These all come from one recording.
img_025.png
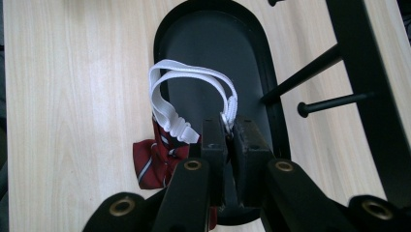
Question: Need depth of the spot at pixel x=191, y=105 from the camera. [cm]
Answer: 29.1 centimetres

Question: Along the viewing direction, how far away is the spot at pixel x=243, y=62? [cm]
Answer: 30.7 centimetres

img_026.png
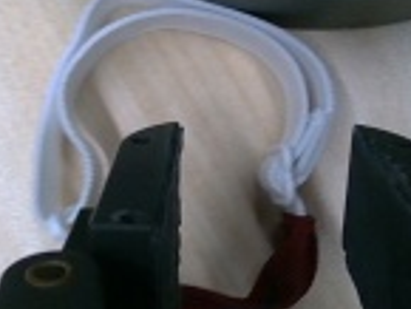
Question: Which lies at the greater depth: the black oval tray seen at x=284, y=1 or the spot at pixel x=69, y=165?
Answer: the spot at pixel x=69, y=165

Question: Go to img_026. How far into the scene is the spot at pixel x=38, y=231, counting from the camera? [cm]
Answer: 12.5 centimetres

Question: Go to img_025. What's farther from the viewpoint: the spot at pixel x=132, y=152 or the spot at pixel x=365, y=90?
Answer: the spot at pixel x=132, y=152

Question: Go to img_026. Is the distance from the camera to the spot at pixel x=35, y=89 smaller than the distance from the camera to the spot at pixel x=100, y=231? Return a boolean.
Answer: false

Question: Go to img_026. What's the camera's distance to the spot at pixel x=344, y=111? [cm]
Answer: 12.6 centimetres

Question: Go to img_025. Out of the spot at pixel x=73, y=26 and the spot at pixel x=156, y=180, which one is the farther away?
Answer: the spot at pixel x=73, y=26

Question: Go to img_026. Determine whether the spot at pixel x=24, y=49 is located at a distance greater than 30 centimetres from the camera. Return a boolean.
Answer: false

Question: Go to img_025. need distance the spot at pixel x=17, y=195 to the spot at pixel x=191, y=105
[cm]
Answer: 24.4 centimetres

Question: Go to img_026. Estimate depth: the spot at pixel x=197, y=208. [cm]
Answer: 12.6 centimetres

